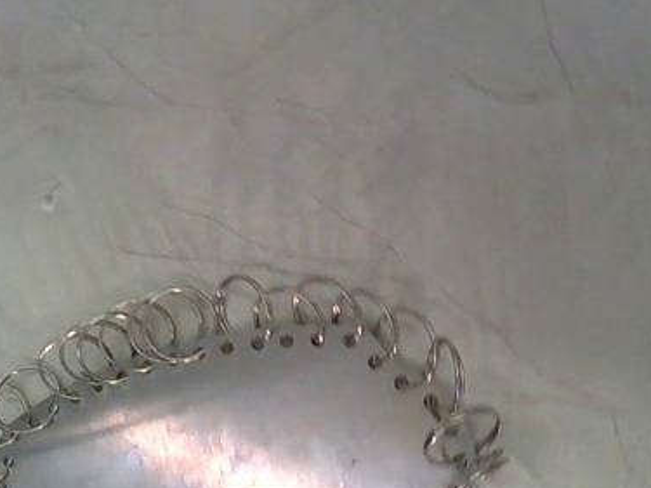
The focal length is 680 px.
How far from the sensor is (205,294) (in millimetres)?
216

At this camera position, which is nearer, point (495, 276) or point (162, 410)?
point (495, 276)

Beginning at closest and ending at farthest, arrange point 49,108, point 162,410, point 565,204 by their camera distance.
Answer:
point 565,204 → point 162,410 → point 49,108

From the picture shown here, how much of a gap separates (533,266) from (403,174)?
0.045m

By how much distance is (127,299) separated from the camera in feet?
0.736

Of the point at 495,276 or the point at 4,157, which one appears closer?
the point at 495,276

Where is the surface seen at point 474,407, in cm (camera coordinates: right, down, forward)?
(4.2, 4.6, 18.8)

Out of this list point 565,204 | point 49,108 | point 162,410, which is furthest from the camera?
point 49,108

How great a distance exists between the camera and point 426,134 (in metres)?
0.199

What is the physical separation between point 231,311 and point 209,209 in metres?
0.033

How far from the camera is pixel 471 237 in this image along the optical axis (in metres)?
0.192

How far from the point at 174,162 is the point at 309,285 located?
2.39 inches

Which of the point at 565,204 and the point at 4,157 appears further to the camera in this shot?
the point at 4,157

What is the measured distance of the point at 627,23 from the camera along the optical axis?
0.607ft

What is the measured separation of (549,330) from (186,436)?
0.116m

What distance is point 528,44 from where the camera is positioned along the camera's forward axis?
0.192 metres

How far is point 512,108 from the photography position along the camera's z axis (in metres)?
0.192

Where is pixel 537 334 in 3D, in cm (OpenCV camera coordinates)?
(5.8, 2.5, 18.5)

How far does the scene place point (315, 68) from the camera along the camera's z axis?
0.692ft

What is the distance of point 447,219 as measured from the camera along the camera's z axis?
7.67 inches

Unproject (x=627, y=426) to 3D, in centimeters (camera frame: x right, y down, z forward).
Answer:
(8.1, 4.8, 17.6)

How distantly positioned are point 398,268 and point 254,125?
0.064 meters

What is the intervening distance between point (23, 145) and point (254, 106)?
8.7 centimetres
